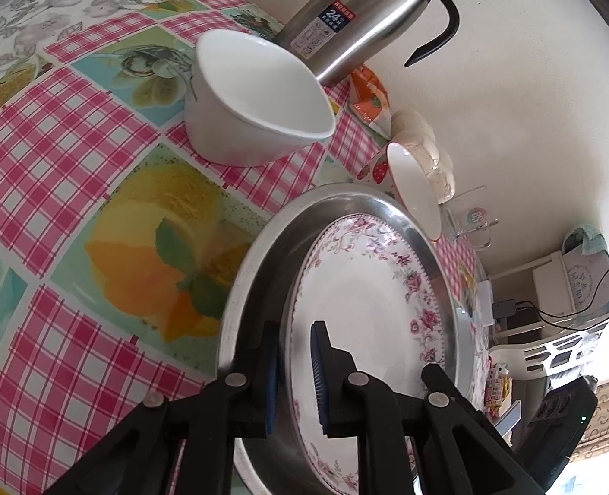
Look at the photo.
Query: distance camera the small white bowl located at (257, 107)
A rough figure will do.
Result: The distance from the camera to the small white bowl located at (257, 107) is 0.22 m.
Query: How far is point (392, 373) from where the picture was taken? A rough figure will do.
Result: Along the camera's viewing axis, point (392, 373) is 0.18 m out.
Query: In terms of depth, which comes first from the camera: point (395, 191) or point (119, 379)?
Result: Of point (395, 191) and point (119, 379), the shallower in depth is point (119, 379).
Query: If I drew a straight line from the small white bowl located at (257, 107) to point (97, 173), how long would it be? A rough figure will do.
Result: The 3D distance between the small white bowl located at (257, 107) and point (97, 173) comes to 0.15 m.
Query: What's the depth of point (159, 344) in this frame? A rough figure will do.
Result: By my estimate, point (159, 344) is 0.12 m from the camera.
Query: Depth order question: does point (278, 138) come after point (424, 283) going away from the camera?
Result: no
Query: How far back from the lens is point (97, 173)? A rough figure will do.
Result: The distance between the lens and point (97, 173) is 0.12 m.
